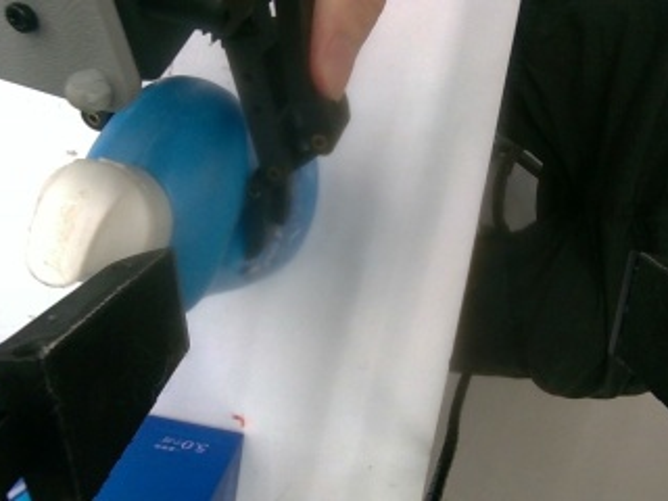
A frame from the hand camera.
Query: Estimate the camera's range to the dark blue carton at (172, 470). No need to be exact. Write numbers in words.
Result: Twenty-nine centimetres
Query: What's the camera depth reading for pixel (610, 19)? No need to be exact. Write numbers in words.
Result: Thirty-seven centimetres
Query: Tell me the distance between the camera and pixel (347, 145). No need to be exact. Write numbers in words.
Result: Thirty-one centimetres
Query: Checking: how far is the white cap at (97, 222) from my camera right now? No need to be exact. Write numbers in words.
Result: Eleven centimetres
